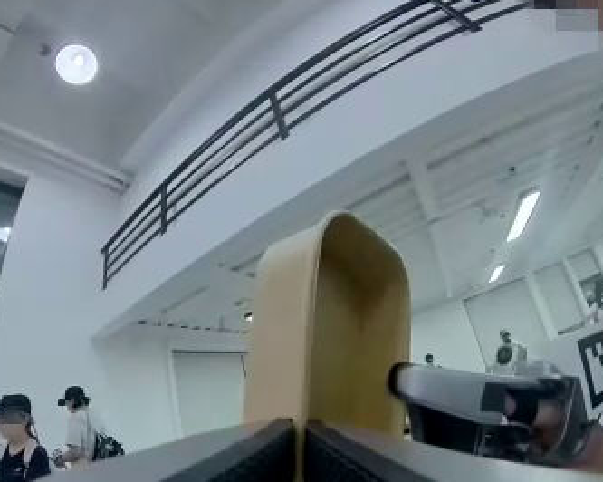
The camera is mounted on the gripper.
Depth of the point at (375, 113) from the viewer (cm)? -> 154.1 cm
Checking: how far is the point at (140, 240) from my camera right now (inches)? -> 114.0 in
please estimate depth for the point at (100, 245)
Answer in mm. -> 3327 mm
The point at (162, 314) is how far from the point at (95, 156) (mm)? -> 2679 mm
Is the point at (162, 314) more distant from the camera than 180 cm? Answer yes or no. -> yes
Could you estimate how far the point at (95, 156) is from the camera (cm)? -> 359.9 cm
